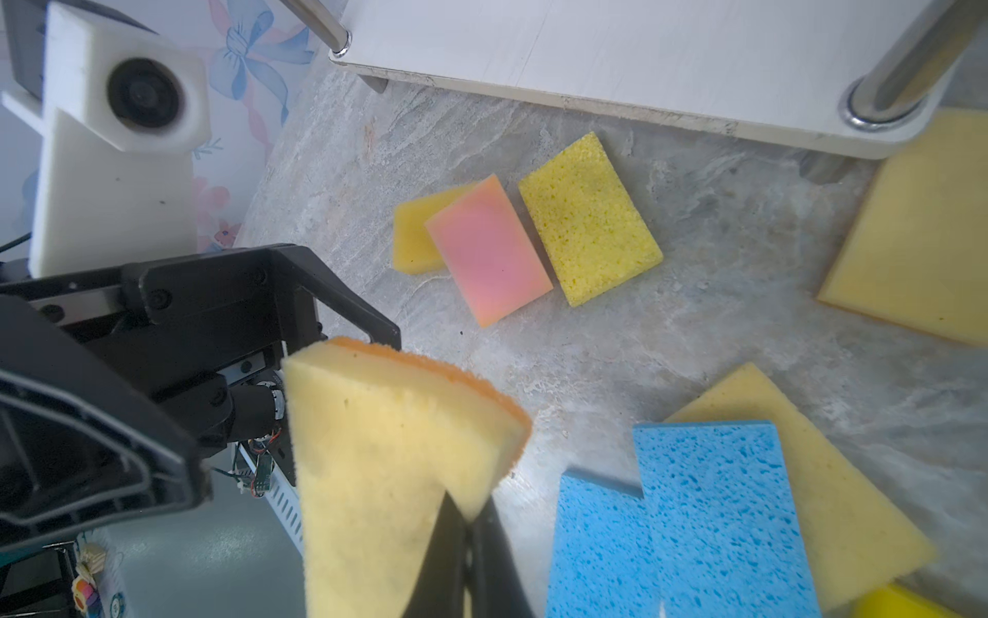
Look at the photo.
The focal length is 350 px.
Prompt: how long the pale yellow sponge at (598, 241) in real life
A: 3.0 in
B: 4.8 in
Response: B

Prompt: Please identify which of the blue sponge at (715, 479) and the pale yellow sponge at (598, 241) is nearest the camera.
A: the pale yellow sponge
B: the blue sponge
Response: B

